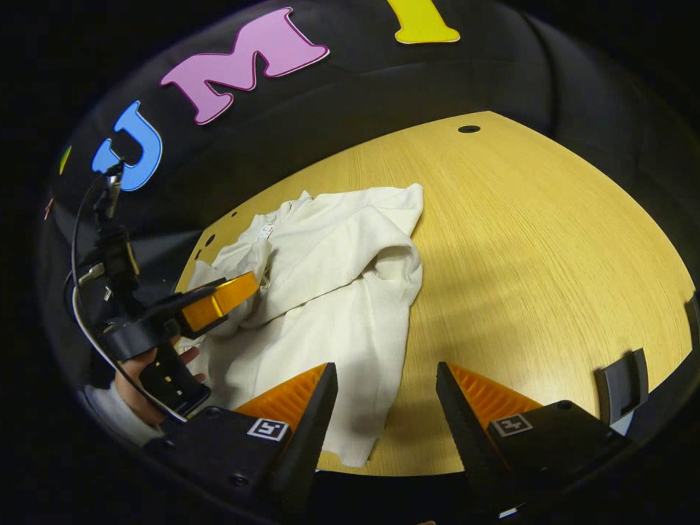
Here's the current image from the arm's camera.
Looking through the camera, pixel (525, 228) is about 8 in away.
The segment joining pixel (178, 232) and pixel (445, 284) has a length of 37 in.
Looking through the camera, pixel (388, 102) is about 18 in away.
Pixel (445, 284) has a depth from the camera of 9 in.
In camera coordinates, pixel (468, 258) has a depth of 9 in.
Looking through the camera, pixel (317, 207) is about 17 in away.
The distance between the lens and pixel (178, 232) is 29 in.
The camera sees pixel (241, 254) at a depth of 19 in.
